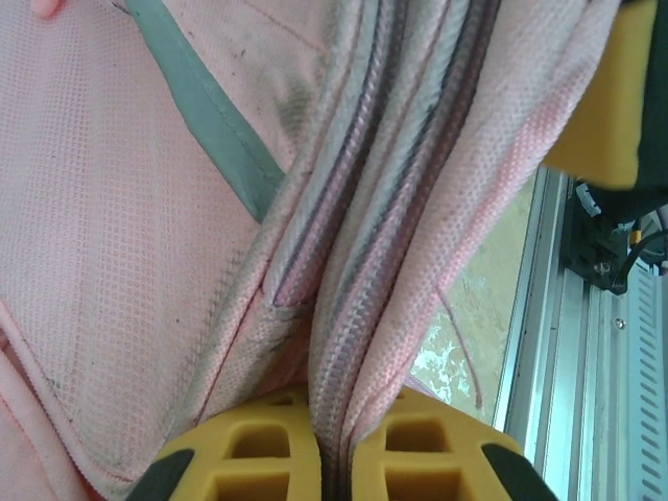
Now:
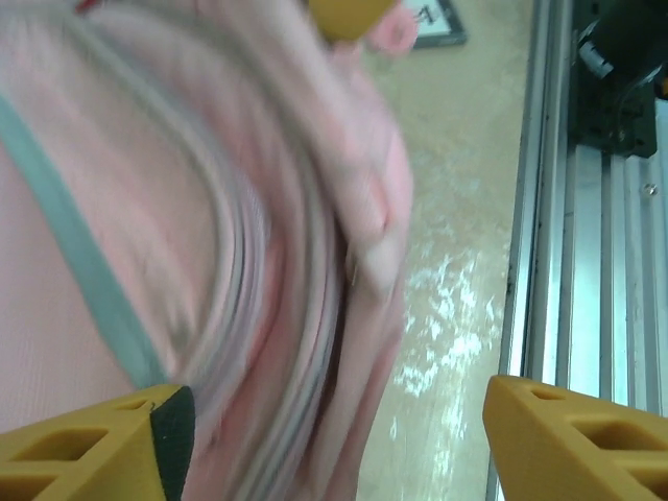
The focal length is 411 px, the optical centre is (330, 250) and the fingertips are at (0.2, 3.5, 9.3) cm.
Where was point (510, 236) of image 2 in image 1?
[506, 337]
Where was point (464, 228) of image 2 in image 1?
[468, 320]
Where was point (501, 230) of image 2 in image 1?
[498, 330]
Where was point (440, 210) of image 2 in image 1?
[452, 294]
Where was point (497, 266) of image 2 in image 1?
[492, 363]
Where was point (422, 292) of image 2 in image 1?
[425, 373]
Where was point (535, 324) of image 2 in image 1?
[514, 427]
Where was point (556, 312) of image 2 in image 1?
[537, 421]
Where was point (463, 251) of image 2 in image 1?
[465, 343]
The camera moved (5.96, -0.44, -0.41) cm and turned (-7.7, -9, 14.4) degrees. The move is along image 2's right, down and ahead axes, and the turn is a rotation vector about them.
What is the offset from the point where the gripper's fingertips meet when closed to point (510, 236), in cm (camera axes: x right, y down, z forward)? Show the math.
In image 1: (506, 337)
Lens distortion: small
With the camera's turn undone = (506, 337) rotated by (7.7, 9, -14.4) degrees = (596, 228)
Disparity in x = 596 - 510 = 86 px
Pixels from centre = 596 - 330 = 266 px
Depth = (focal length · move right - pixels from centre · move ahead) / disparity = (411 · 5.96 - 266 · (-0.41)) / 86 = (2449.56 - (-109.06)) / 86 = 2558.62 / 86 = 29.8 cm
Right of the camera = (x - centre x) · depth / focal length = (510 - 330) · 29.8 / 411 = 13.1 cm
Down from the camera = (y - centre y) · depth / focal length = (236 - 250) · 29.8 / 411 = -1.0 cm
Offset = (right, down, depth) - fingertips = (13.1, -1.0, 29.8) - (0.2, 3.5, 9.3) = (12.9, -4.5, 20.5) cm
Between the fingers? no
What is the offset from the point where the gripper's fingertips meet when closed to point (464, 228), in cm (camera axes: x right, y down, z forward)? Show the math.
In image 1: (468, 320)
Lens distortion: small
With the camera's turn undone = (468, 320) rotated by (7.7, 9, -14.4) degrees = (550, 220)
Disparity in x = 550 - 464 = 86 px
Pixels from centre = 550 - 330 = 220 px
Depth = (focal length · move right - pixels from centre · move ahead) / disparity = (411 · 5.96 - 220 · (-0.41)) / 86 = (2449.56 - (-90.2)) / 86 = 2539.76 / 86 = 29.5 cm
Right of the camera = (x - centre x) · depth / focal length = (464 - 330) · 29.5 / 411 = 9.6 cm
Down from the camera = (y - centre y) · depth / focal length = (228 - 250) · 29.5 / 411 = -1.6 cm
Offset = (right, down, depth) - fingertips = (9.6, -1.6, 29.5) - (0.2, 3.5, 9.3) = (9.4, -5.1, 20.2) cm
Between the fingers? no
